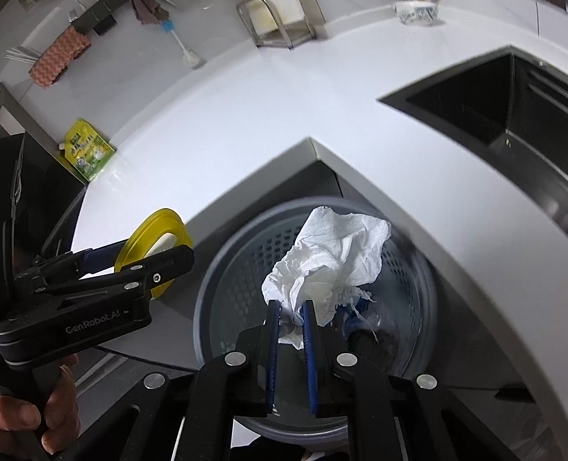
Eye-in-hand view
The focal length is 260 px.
- Taking depth into account, what's the distance between the surface at 297,37 and the bin @ 421,275? No need to be exact. Say it as you would aloud.
- six hundred millimetres
- what depth is the surface at 369,72 at
No need to be exact. Say it as you would aloud.
- three hundred seventeen millimetres
- How far off is the surface at 438,73 from whoever took this picture? No need to be exact. Say it as you would aloud.
- two hundred sixty-five millimetres
- Which one is more in the foreground, the bin @ 421,275 or the surface at 294,64?
- the bin @ 421,275
- How far does the camera sit from the surface at 204,224? No need to be exact. Say it as you would aloud.
- two hundred eighty-eight millimetres
